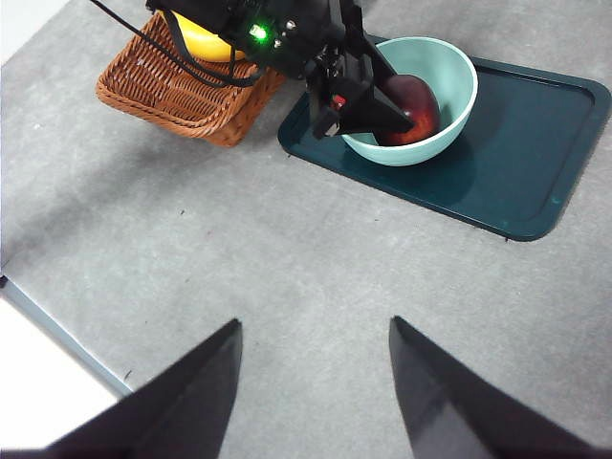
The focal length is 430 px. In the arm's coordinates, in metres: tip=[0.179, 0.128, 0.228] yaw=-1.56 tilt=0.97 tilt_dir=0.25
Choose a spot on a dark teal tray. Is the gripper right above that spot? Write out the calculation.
Dark teal tray: at (507, 176)
Spot straight below the gripper: (410, 429)
Gap right in the image ≈ 0.099 m
Gap up in the image ≈ 0.184 m
Image right, in the arm's axes = (cos(yaw), sin(yaw)) = (cos(-1.56), sin(-1.56)) = (0.011, -1.000)
Image up, in the arm's axes = (-sin(yaw), cos(yaw)) = (1.000, 0.011)
Move = gap right × image right + gap up × image up = 0.099 × (0.011, -1.000) + 0.184 × (1.000, 0.011) = (0.185, -0.097) m
Target = tip + move = (0.179, 0.128) + (0.185, -0.097) = (0.364, 0.031) m
Length of the move = √(0.185² + (-0.097)²) = 0.209 m
Lined up (within 0.02 m)? 0.209 ≥ 0.02, so no
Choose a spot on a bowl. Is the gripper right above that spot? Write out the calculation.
Bowl: at (432, 59)
Spot straight below the gripper: (410, 429)
Gap right in the image ≈ 0.057 m
Gap up in the image ≈ 0.283 m
Image right, in the arm's axes = (cos(yaw), sin(yaw)) = (cos(-1.56), sin(-1.56)) = (0.011, -1.000)
Image up, in the arm's axes = (-sin(yaw), cos(yaw)) = (1.000, 0.011)
Move = gap right × image right + gap up × image up = 0.057 × (0.011, -1.000) + 0.283 × (1.000, 0.011) = (0.284, -0.054) m
Target = tip + move = (0.179, 0.128) + (0.284, -0.054) = (0.463, 0.074) m
Length of the move = √(0.284² + (-0.054)²) = 0.289 m
Lined up (within 0.02 m)? 0.289 ≥ 0.02, so no
